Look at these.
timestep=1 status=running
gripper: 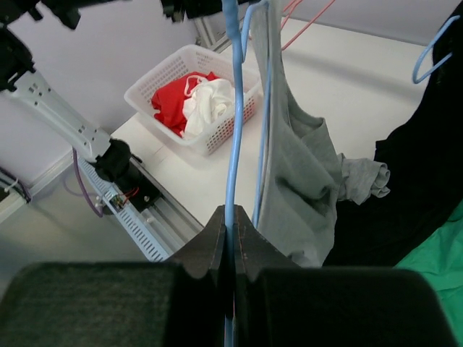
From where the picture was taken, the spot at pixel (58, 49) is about seventy-two centimetres away.
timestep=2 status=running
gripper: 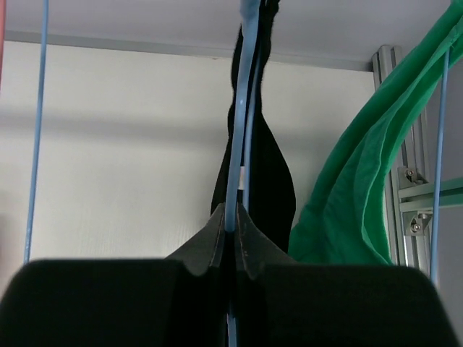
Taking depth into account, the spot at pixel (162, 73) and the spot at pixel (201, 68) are eight centimetres apart.
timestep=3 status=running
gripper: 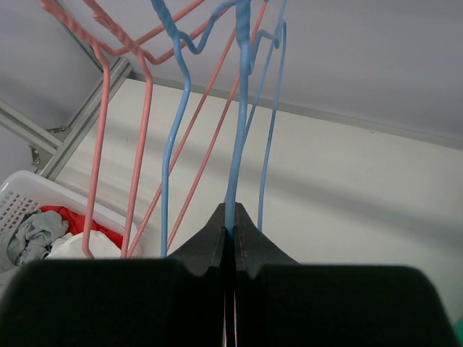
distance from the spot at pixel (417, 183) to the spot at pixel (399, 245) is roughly twelve centimetres
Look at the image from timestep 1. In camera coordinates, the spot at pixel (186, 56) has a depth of eighty-five centimetres.
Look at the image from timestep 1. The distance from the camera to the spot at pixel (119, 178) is sixty-six centimetres.
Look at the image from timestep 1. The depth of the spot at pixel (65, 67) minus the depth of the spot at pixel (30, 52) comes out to twenty-nine centimetres.
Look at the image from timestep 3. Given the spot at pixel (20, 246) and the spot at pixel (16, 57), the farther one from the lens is the spot at pixel (16, 57).
